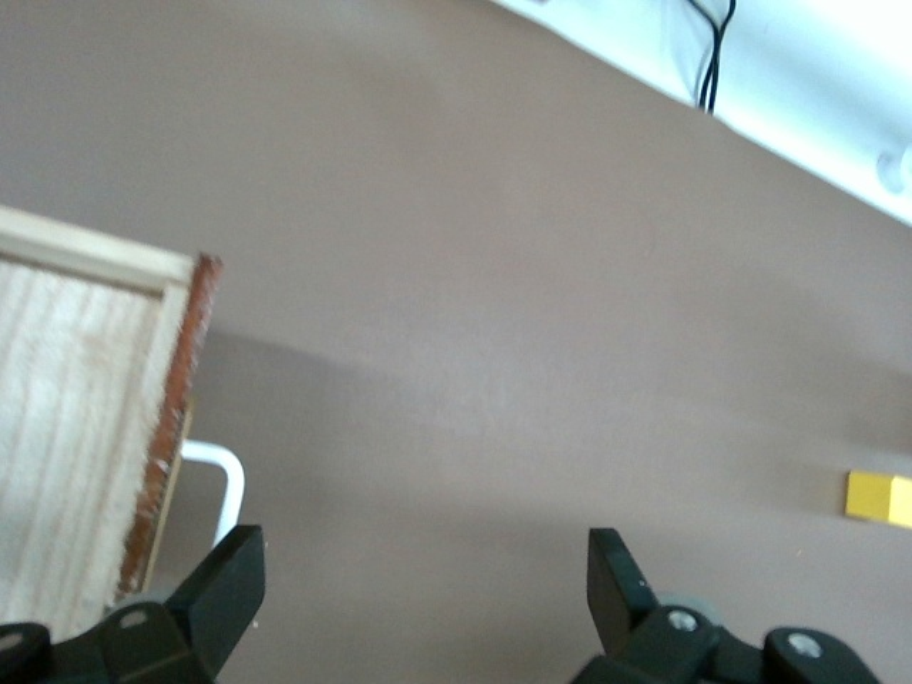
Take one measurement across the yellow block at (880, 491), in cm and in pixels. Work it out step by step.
True span ≈ 5.5 cm
Edge pixels: (877, 521), (882, 473)
Apparent span = √((882 − 877)² + (521 − 473)²) = 48 px
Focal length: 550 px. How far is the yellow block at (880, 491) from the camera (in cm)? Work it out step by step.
Distance = focal length × true span / apparent span = 550 × 5.5 / 48 = 63.0 cm
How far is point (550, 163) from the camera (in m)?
0.522
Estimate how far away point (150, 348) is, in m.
0.251
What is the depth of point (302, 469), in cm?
41.3
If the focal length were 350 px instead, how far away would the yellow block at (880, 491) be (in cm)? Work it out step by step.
Distance = focal length × true span / apparent span = 350 × 5.5 / 48 = 40.1 cm
